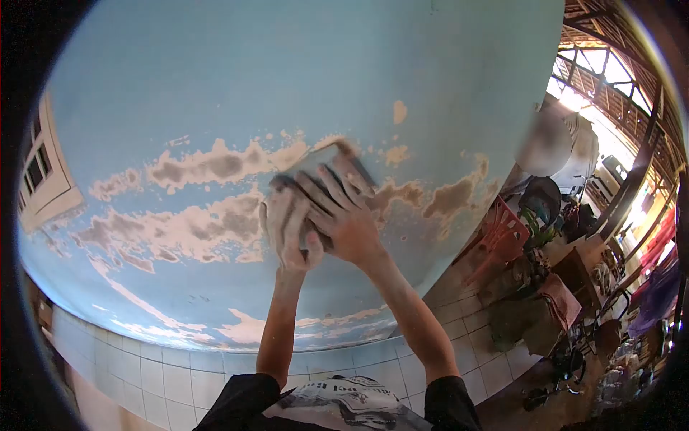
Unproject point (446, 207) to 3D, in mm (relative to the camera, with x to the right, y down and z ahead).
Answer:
(177, -26, 409)

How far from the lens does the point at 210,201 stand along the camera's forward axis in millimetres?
276

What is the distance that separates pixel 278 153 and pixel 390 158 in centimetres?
15.0

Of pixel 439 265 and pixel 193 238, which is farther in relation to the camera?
pixel 439 265

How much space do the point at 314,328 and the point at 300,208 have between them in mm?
728

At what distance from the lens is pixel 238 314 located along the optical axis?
0.59 metres

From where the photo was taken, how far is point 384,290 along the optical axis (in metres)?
0.33

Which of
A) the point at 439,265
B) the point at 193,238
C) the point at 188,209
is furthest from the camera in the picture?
the point at 439,265

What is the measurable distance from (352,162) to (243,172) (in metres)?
0.14

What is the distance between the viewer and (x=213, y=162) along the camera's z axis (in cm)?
23.1

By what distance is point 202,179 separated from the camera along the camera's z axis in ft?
0.80

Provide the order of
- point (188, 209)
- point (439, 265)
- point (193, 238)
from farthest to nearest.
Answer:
point (439, 265) → point (193, 238) → point (188, 209)

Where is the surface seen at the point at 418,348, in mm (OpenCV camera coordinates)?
(108, 223, 328)

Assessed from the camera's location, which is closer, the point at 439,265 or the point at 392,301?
the point at 392,301

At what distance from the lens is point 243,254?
381 mm

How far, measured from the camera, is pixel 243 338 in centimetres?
82.5

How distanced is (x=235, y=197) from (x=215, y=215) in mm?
57

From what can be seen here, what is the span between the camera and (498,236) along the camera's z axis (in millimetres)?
1401

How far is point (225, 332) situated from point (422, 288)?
0.84 metres

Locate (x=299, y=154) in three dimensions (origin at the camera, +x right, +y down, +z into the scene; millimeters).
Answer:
(-71, -82, 259)

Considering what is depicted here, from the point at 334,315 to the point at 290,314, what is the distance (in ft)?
1.39

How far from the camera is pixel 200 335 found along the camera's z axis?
0.78 meters
